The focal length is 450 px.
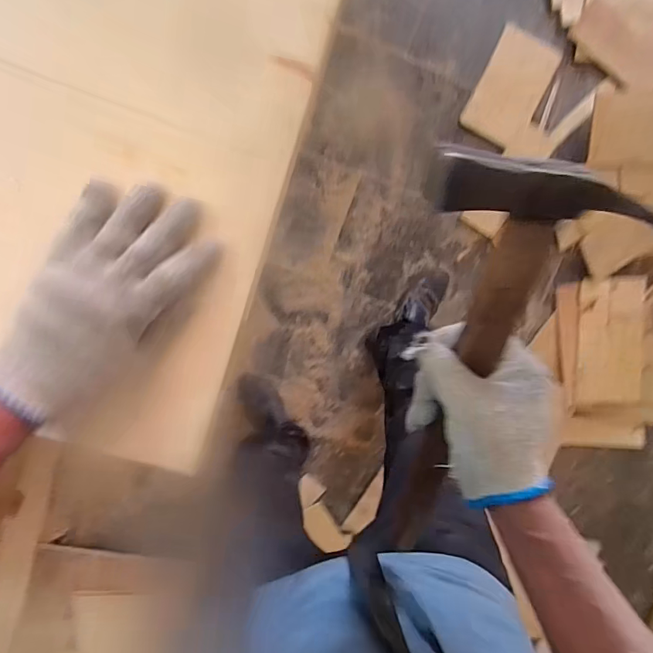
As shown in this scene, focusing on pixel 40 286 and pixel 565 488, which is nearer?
pixel 40 286

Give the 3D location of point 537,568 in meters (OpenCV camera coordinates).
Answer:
(0.149, 0.170, 0.316)

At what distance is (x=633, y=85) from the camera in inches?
46.18

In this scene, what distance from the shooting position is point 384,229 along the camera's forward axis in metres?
1.21

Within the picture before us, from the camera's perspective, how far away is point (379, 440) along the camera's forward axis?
1273 millimetres

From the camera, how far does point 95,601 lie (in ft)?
4.69

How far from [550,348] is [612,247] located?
31.5cm

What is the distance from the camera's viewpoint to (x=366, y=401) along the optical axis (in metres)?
1.27

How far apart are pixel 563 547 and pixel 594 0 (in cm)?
137.9

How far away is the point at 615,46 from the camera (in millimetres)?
1140

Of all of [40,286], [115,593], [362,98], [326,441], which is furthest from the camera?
[115,593]

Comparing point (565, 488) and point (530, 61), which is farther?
point (565, 488)

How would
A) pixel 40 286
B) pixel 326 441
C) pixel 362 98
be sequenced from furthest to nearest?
pixel 326 441 > pixel 362 98 > pixel 40 286

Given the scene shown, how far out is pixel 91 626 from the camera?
1.42 meters

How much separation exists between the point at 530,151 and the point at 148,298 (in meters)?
1.18

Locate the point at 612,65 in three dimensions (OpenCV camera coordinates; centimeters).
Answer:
(74.0, -67.7, 116.1)

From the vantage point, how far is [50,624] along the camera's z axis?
1344 millimetres

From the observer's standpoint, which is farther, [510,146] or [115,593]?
[115,593]

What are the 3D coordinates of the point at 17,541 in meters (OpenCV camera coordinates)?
(-0.872, 0.606, 1.263)

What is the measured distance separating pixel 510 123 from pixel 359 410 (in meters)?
0.87

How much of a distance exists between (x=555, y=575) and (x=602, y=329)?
3.499ft

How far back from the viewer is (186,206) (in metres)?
0.34

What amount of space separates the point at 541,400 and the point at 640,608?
1.49 m
